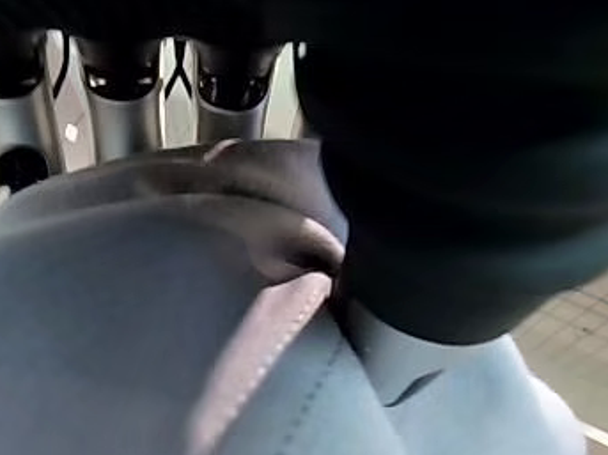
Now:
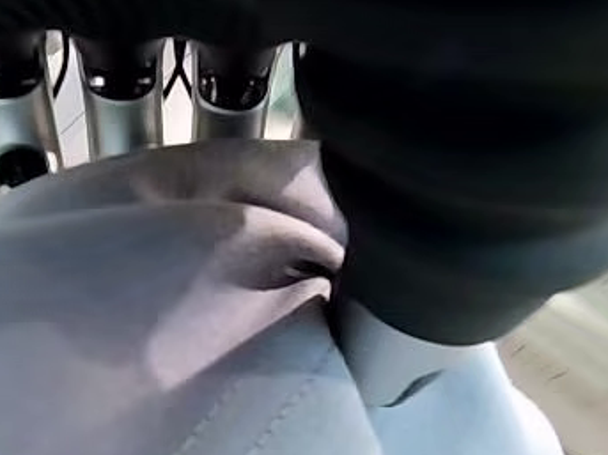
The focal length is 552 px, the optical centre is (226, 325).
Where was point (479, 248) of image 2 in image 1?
on the gripper
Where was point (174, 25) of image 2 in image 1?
on the gripper
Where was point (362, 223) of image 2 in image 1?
on the gripper
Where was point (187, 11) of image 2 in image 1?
on the gripper
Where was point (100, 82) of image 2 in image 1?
on the gripper
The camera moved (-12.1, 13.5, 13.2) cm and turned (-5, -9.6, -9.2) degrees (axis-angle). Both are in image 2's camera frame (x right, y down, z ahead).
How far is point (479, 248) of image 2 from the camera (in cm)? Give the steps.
In image 1: it moves with the camera, so can't triangulate
Depth by eye ≈ 6.6 cm
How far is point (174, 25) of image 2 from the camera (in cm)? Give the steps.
In image 1: it moves with the camera, so can't triangulate
Depth by eye ≈ 8.0 cm
